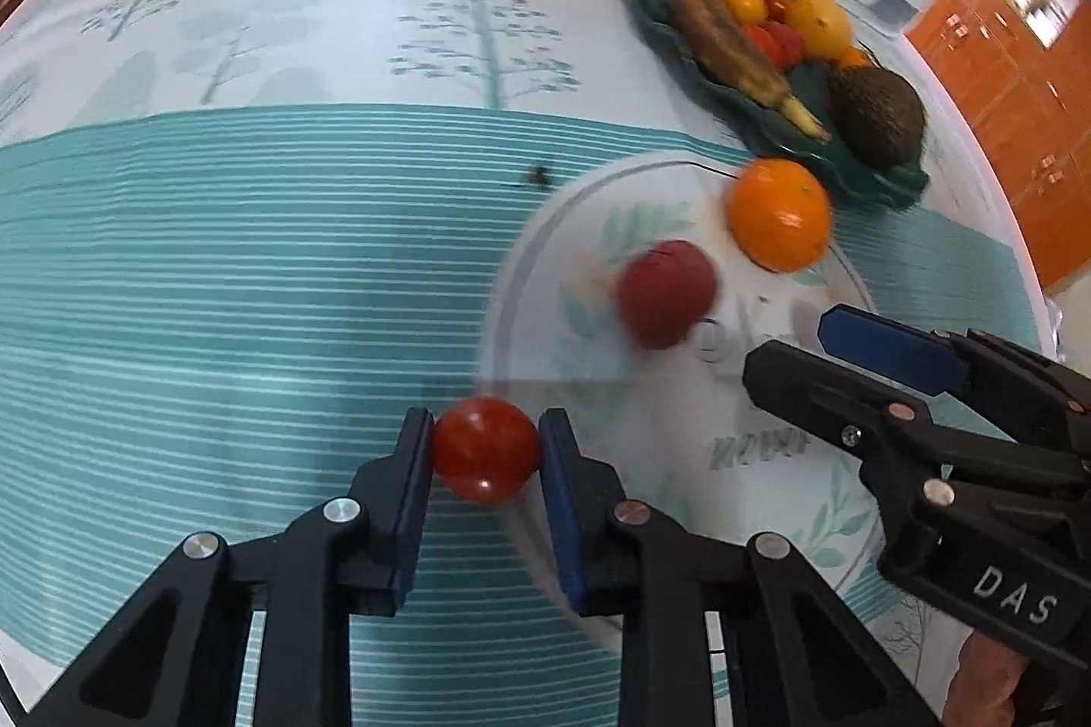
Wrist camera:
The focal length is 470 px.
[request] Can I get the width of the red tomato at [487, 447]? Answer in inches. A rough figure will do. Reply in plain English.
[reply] The real width of the red tomato at [487, 447] is roughly 1 in.
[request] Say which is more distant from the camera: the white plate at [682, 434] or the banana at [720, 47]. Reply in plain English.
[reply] Between the white plate at [682, 434] and the banana at [720, 47], the object deeper in the scene is the banana.
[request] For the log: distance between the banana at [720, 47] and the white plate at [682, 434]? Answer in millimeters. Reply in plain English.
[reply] A straight line from the banana at [720, 47] to the white plate at [682, 434] would be 165 mm long.
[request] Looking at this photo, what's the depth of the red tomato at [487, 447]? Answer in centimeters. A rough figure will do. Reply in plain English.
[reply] The range from the camera to the red tomato at [487, 447] is 10 cm.
